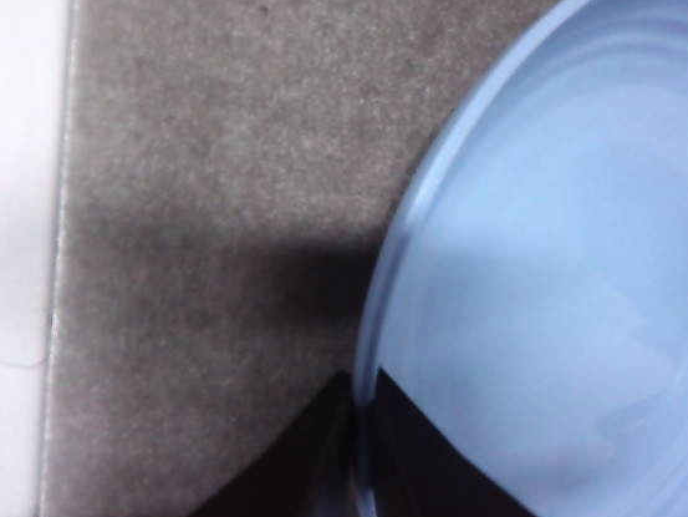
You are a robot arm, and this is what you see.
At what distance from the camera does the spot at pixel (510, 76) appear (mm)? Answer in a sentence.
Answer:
The z-distance from the camera to the spot at pixel (510, 76) is 116 mm.
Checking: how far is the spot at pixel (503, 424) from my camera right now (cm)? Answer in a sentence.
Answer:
Along the camera's viewing axis, the spot at pixel (503, 424) is 15.9 cm out.
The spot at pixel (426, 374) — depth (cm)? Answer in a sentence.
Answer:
From where the picture was taken, the spot at pixel (426, 374) is about 14.4 cm away.
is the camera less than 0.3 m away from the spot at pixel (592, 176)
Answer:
yep
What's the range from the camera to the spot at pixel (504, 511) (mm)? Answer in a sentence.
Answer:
Measured from the camera, the spot at pixel (504, 511) is 71 mm away.
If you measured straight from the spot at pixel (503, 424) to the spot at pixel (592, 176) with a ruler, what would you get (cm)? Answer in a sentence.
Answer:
As the crow flies, the spot at pixel (503, 424) to the spot at pixel (592, 176) is 7.4 cm.
